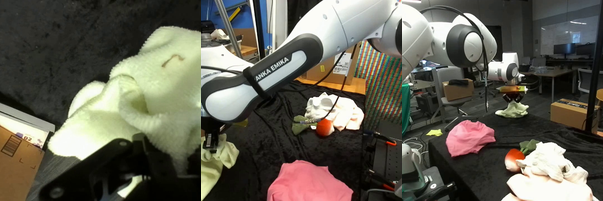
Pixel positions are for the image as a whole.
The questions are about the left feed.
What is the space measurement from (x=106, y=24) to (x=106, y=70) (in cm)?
4.7

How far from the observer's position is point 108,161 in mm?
105

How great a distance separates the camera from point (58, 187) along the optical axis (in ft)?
0.29

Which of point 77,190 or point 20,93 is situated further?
point 20,93

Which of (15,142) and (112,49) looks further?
(15,142)

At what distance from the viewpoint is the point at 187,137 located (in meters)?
0.11

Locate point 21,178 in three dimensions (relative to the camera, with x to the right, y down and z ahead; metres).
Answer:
(-0.232, 0.231, 0.629)

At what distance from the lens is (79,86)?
0.23m

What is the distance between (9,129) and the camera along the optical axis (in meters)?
0.71

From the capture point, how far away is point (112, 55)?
0.685 ft

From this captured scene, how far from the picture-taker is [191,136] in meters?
0.12

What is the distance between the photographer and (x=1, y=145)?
66.1 centimetres

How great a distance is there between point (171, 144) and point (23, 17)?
0.17m

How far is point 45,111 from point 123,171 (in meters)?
0.16

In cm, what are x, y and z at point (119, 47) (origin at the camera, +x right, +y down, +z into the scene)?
(1.9, -5.3, 20.4)

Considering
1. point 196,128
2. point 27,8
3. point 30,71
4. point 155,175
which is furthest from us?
point 30,71

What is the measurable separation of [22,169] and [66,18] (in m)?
0.58

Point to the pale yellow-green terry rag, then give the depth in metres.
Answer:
(165, 92), 0.127 metres
